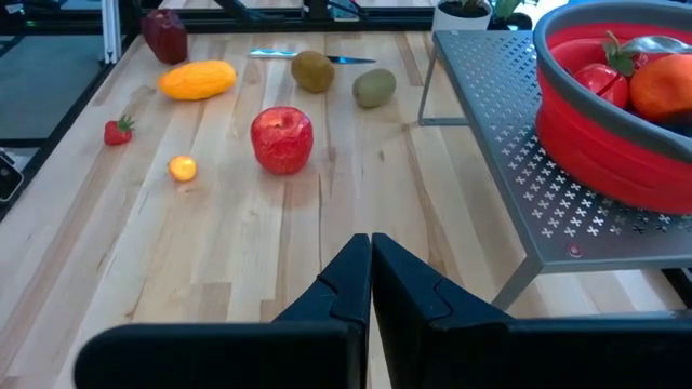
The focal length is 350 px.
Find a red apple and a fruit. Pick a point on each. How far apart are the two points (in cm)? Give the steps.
Red apple: at (282, 125), depth ≈ 40.7 cm
Fruit: at (202, 79), depth ≈ 52.8 cm
Gap in the image plane ≈ 17.0 cm
Depth gap = 52.8 - 40.7 = 12.1 cm
Total distance = sqrt(gap in the image plane^2 + depth gap^2) = sqrt(17.0^2 + 12.1^2) = 20.9 cm
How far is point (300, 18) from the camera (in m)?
0.70
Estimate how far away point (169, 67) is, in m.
0.61
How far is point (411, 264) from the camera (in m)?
0.08
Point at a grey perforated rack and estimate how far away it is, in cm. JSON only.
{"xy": [585, 233], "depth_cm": 23.1}
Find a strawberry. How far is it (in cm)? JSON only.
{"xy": [119, 129], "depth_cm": 47.7}
